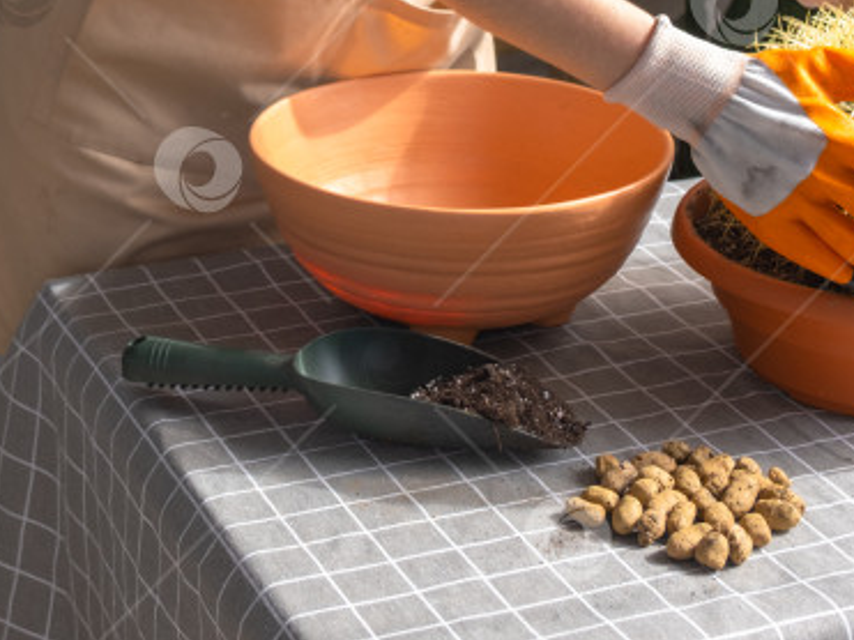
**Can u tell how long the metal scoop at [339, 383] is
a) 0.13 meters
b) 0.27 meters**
b

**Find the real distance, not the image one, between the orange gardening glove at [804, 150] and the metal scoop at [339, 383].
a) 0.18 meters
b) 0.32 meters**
b

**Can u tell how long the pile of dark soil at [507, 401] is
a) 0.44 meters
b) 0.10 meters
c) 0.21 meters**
b

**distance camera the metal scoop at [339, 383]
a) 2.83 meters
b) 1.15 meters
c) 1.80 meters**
c

